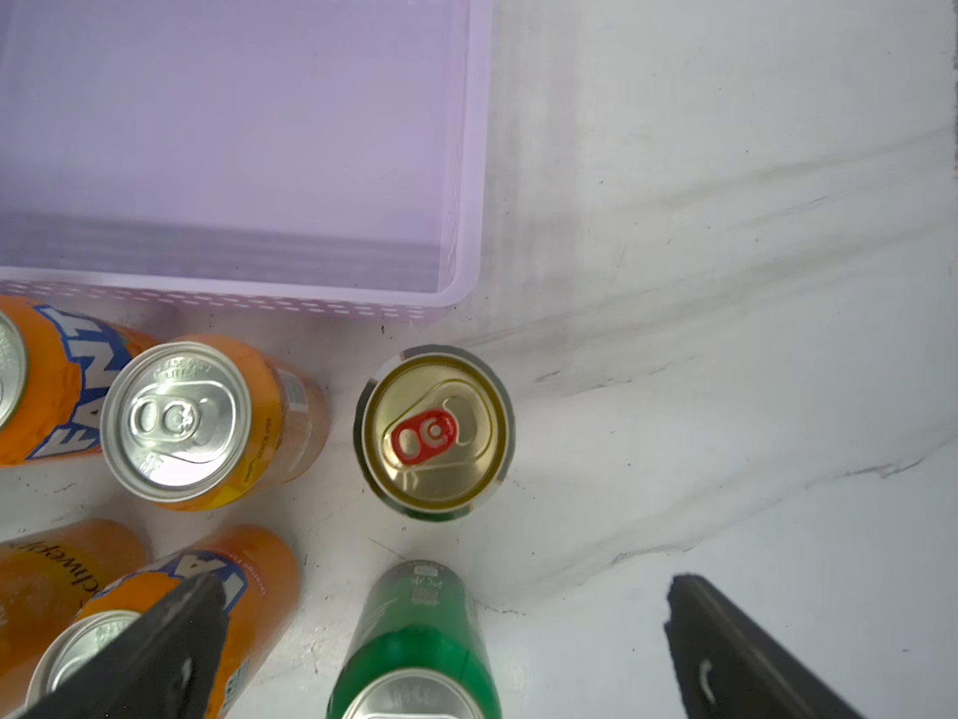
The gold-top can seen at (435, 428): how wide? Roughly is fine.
6 cm

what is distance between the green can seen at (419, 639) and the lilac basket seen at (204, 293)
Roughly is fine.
17 cm

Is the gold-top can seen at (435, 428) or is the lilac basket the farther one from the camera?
The lilac basket

